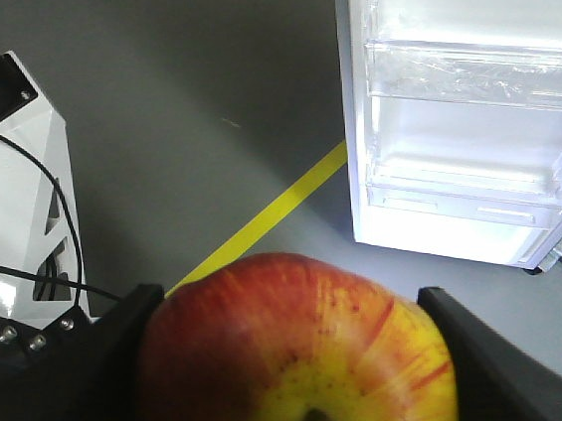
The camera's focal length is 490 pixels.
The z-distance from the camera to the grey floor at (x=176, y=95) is 151.3 cm.
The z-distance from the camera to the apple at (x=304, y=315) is 9.1 cm.
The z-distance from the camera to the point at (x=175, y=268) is 124.1 cm.
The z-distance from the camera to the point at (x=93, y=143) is 149.2 cm.
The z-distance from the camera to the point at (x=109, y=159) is 145.1 cm.
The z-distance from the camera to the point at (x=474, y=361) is 9.0 cm.
